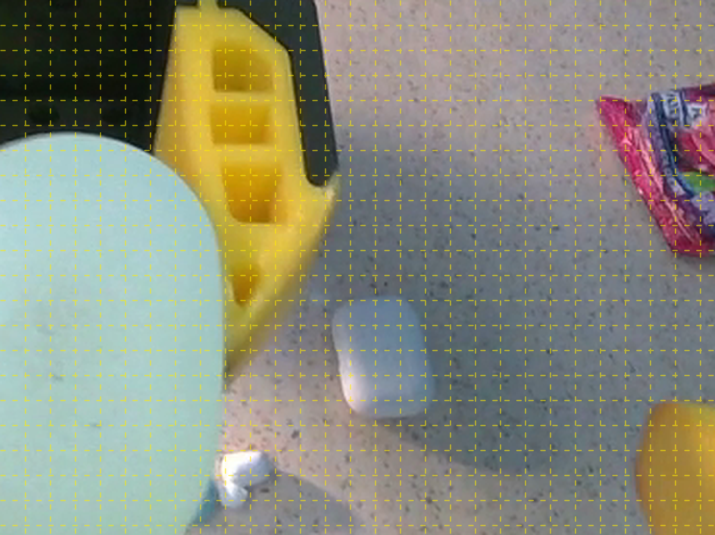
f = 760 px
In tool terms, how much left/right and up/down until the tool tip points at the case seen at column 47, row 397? 2.4 centimeters to the left and 1.1 centimeters up.
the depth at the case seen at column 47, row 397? 8.5 centimeters.
